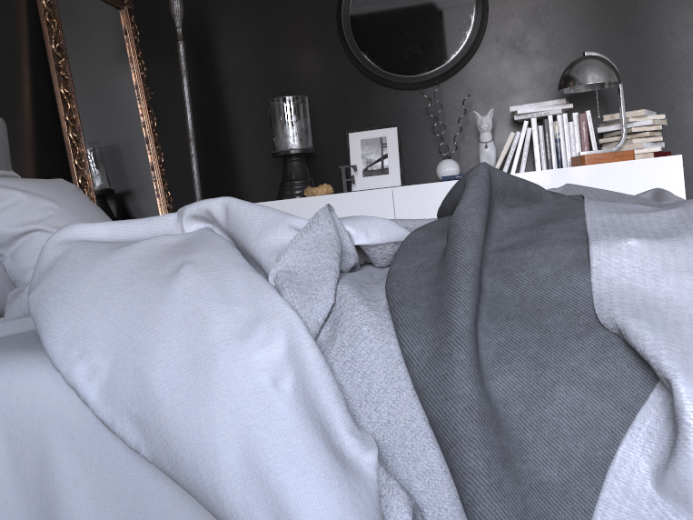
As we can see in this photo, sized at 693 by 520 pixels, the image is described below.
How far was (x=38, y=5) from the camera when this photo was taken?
3696 mm

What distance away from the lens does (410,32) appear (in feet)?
16.0

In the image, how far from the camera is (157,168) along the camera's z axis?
15.0 ft

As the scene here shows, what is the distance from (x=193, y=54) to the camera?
5.20m

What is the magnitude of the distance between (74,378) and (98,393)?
46 millimetres

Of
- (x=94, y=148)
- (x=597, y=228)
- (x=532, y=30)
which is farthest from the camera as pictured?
(x=532, y=30)

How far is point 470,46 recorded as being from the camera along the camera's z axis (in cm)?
479

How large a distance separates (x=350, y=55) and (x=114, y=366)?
13.2 feet

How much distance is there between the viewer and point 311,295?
1.24m

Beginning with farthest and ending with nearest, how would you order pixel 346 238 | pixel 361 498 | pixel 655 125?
pixel 655 125 > pixel 346 238 > pixel 361 498

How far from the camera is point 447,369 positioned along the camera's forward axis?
1.00 m

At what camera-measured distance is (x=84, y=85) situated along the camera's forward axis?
13.0ft

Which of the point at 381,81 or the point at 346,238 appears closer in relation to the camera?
the point at 346,238

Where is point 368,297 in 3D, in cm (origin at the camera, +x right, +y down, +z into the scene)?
(3, 6, 125)

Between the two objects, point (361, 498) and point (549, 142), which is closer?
point (361, 498)

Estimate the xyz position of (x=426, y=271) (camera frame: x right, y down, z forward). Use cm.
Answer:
(12, 2, 123)

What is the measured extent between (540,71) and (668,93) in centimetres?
73

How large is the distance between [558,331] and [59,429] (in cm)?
78

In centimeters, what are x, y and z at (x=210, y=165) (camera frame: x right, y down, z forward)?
(-89, -62, 523)

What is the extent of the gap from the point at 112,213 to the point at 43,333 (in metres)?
2.78

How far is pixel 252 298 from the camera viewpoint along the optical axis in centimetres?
124

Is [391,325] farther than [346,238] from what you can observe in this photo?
No

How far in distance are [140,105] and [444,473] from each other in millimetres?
3950
